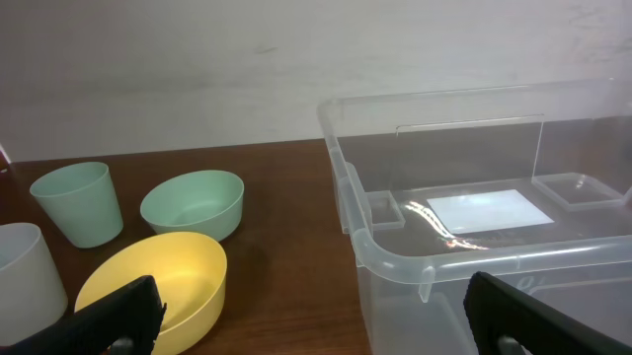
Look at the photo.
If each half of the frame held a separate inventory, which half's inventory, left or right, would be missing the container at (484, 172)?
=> Left
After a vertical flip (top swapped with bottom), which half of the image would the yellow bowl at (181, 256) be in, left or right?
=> Left
